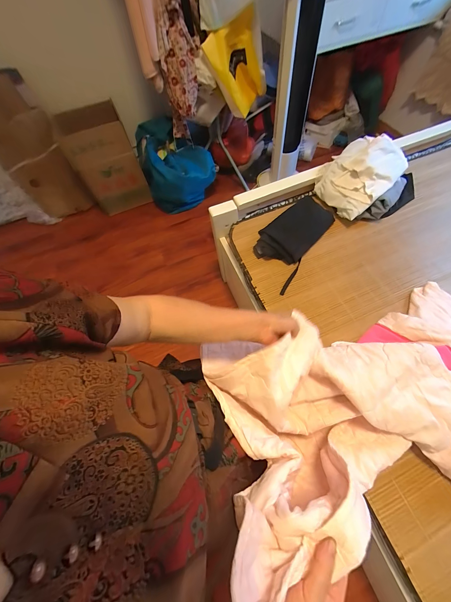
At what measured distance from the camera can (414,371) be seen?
19.14 inches

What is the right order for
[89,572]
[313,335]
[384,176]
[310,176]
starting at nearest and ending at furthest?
[89,572], [313,335], [384,176], [310,176]

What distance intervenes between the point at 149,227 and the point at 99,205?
38.0 centimetres

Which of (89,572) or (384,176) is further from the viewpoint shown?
(384,176)

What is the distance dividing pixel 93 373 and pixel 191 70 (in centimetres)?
127.8

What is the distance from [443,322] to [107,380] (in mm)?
794

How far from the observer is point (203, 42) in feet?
3.00

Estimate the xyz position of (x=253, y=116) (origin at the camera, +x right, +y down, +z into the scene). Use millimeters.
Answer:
(192, -1247, 1532)

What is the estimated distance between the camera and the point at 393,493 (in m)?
0.52

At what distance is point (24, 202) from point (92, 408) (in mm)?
1970

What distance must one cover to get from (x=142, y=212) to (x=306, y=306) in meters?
1.27

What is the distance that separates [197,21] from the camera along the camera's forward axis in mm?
859

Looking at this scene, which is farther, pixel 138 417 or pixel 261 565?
pixel 261 565

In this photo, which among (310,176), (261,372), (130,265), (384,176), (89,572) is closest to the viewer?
(89,572)

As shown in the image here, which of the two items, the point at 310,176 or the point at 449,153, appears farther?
the point at 449,153

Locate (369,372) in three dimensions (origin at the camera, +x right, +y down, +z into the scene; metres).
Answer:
(0.297, 0.144, 0.482)

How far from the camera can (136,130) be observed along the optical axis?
59.80 inches

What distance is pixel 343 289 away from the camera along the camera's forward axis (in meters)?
0.74

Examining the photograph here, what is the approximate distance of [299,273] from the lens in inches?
30.48

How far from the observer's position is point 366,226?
831mm

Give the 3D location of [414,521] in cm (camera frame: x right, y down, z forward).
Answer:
(39.1, 45.1, 49.4)

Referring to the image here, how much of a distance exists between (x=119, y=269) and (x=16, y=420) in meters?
1.47

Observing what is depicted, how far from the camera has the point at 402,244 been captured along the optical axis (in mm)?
787
